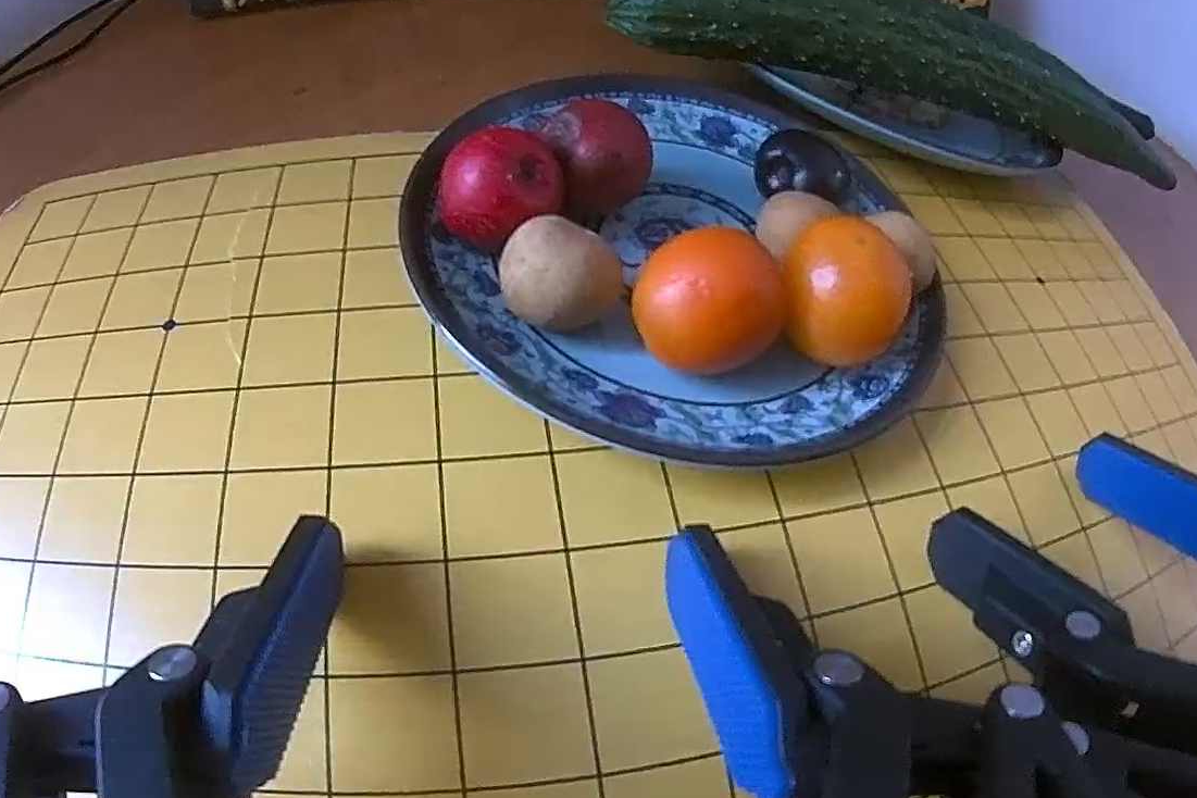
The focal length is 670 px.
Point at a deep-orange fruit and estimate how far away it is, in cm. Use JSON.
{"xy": [706, 300], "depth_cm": 12.8}
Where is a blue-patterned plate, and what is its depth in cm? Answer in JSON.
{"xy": [785, 408], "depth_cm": 13.9}
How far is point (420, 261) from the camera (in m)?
0.152
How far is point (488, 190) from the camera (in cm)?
15.0
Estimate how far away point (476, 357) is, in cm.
13.4
